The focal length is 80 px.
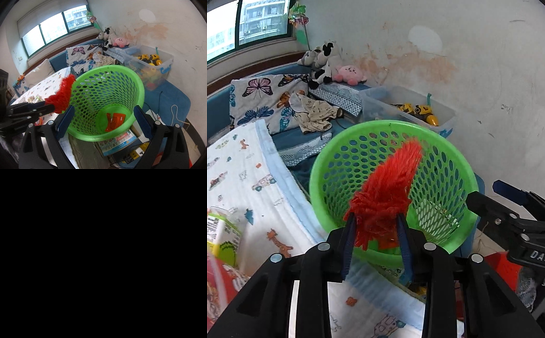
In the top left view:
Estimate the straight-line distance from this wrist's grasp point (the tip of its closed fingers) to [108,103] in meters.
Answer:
0.312

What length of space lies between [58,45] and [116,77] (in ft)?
6.172

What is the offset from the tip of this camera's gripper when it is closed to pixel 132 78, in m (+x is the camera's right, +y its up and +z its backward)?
(0.085, 0.054, -0.100)

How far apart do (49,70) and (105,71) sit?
113.1 cm

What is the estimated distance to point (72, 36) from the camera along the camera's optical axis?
1553 millimetres

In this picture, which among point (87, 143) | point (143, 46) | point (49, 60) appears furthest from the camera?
point (49, 60)

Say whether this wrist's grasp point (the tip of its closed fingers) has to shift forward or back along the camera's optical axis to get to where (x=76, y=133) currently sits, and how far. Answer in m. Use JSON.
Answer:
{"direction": "forward", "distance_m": 0.020}

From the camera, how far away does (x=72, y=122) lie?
21.4 centimetres

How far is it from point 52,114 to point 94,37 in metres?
1.553

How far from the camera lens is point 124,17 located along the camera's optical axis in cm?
71.0

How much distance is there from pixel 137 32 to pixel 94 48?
26.85 inches

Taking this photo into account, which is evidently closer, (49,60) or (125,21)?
(125,21)

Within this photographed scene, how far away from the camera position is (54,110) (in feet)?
0.447

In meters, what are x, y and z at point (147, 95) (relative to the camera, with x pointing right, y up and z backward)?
(0.324, -0.088, -0.539)

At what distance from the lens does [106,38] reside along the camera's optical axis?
109.9cm

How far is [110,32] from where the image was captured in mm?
999

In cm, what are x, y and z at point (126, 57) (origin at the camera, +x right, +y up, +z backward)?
(20.2, 23.0, -65.9)

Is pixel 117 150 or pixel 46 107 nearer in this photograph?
pixel 46 107

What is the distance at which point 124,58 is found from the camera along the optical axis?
0.717 metres

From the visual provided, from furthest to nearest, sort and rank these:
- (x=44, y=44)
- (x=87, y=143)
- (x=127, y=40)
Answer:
1. (x=44, y=44)
2. (x=127, y=40)
3. (x=87, y=143)

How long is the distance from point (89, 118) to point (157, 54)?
2.280ft

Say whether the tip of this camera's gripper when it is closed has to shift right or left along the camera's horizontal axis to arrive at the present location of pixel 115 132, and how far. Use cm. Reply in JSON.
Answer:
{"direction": "right", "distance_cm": 2.0}

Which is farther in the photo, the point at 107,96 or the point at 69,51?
the point at 69,51

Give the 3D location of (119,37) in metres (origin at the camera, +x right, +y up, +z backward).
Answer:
(0.210, 0.642, -0.975)

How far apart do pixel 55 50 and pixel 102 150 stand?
165.4 centimetres

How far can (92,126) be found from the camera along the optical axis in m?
0.341

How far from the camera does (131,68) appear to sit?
68.7 centimetres
